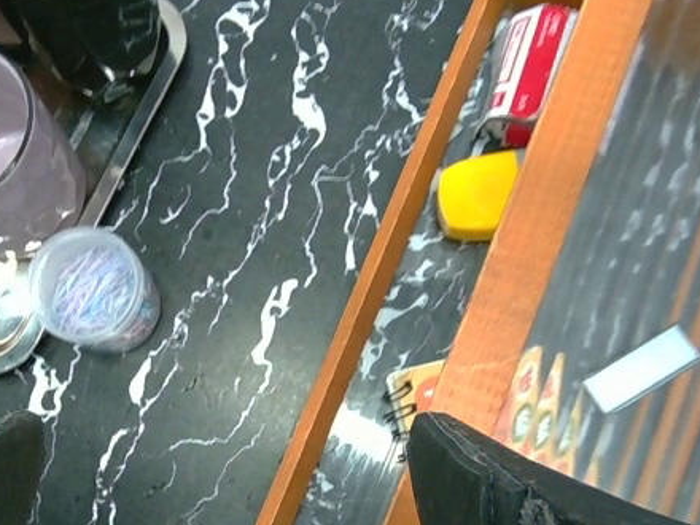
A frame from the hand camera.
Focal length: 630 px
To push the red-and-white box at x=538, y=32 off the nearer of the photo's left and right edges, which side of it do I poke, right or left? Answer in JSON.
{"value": "left"}
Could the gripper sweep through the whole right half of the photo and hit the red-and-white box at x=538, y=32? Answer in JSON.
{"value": "yes"}
